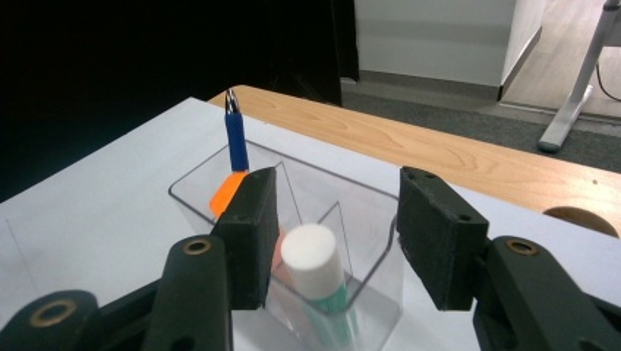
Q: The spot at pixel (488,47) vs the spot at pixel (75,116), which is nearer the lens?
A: The spot at pixel (75,116) is nearer.
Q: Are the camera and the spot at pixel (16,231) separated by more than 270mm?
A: yes
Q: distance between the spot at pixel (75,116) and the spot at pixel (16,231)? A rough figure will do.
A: Somewhere around 626mm.
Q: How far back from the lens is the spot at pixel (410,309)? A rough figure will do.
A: The camera is 209mm from the spot at pixel (410,309).
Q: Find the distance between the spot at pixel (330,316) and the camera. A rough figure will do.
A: 129mm from the camera.
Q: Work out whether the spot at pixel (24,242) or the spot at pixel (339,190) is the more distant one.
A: The spot at pixel (24,242) is the more distant one.
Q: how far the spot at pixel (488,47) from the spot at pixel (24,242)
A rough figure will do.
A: 1586mm
